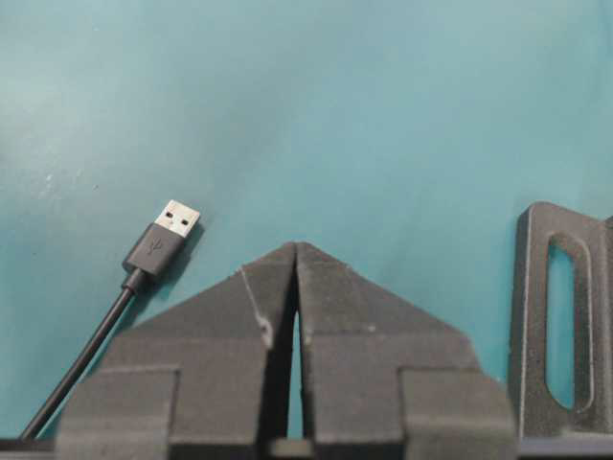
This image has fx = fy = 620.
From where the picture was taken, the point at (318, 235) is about 0.231 m away.
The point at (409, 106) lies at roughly 0.279 m from the camera.
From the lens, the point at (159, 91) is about 0.252 m away.
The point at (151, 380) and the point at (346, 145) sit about 0.196 m from each other.
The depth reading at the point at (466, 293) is 0.230 m.
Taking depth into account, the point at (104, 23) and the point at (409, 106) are 0.137 m apart.
